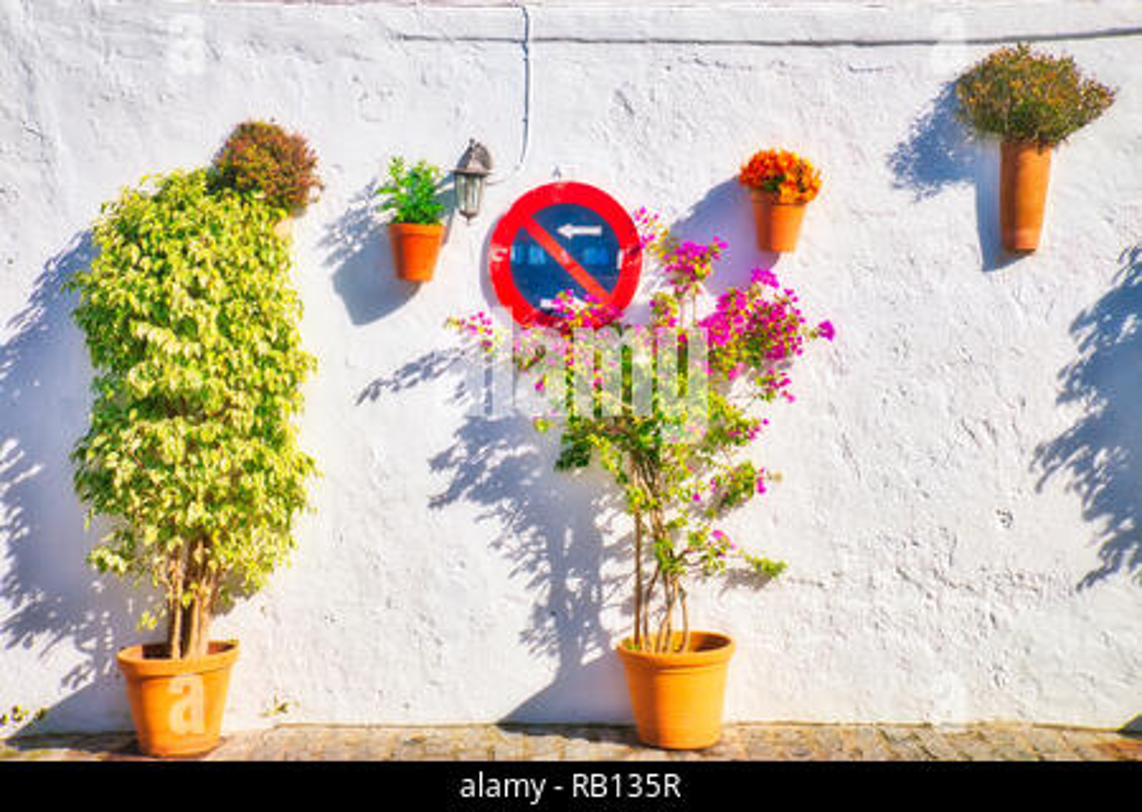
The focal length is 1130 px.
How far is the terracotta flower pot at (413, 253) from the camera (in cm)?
549.2
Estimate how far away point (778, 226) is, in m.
5.492
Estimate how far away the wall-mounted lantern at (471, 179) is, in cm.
548.8
